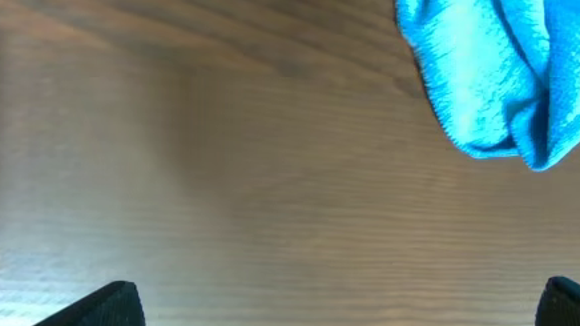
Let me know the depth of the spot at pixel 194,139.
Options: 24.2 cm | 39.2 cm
24.2 cm

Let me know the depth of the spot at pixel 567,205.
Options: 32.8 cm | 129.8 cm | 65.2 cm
32.8 cm

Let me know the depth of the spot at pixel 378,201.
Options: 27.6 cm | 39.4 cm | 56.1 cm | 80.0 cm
27.6 cm

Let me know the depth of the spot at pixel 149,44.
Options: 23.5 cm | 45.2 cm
23.5 cm

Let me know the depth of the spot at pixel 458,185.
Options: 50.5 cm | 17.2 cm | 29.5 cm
29.5 cm

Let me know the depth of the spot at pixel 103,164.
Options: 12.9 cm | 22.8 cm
22.8 cm

